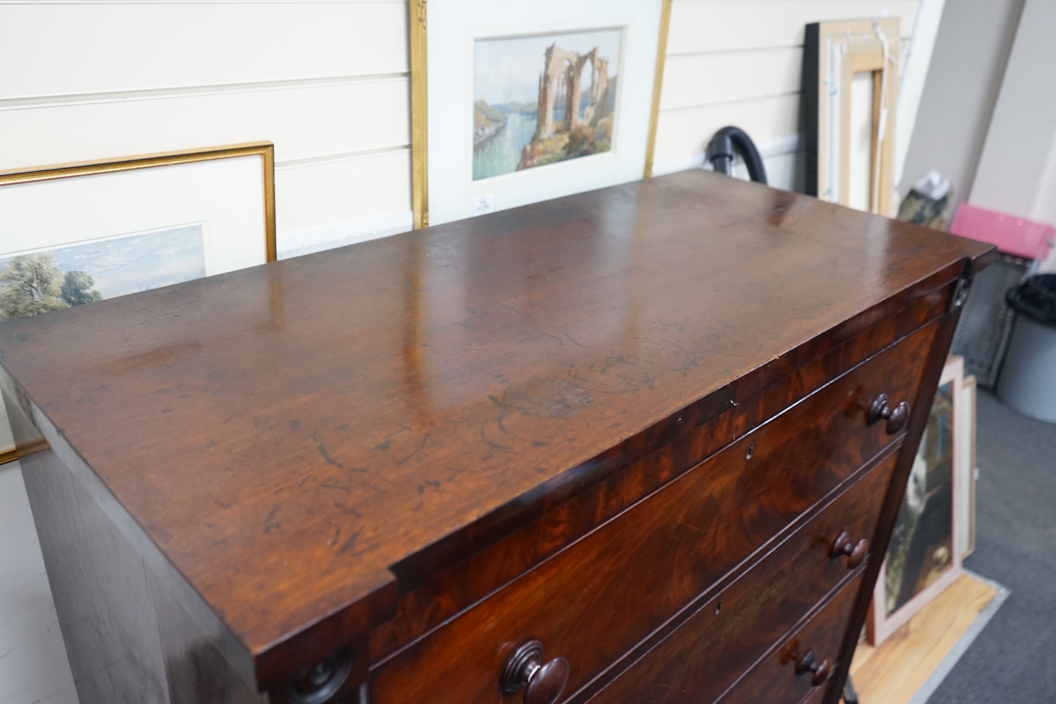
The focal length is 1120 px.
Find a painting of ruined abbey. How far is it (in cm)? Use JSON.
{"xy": [543, 99], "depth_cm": 229.5}
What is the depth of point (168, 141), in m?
1.827
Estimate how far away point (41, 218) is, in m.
1.723
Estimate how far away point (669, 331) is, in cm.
173.9
